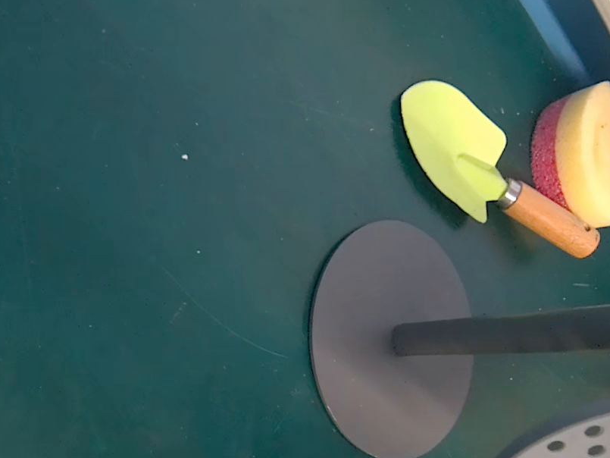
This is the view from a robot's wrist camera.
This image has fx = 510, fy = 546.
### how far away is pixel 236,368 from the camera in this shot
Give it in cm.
Roughly 24.7 centimetres.

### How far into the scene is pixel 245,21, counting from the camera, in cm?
Roughly 29.2 centimetres.

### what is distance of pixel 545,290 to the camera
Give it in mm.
Roughly 416 millimetres.

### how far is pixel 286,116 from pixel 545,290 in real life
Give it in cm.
Roughly 25.6 centimetres.

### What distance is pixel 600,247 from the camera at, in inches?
Roughly 18.7 inches.

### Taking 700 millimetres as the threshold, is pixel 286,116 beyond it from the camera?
Nope.

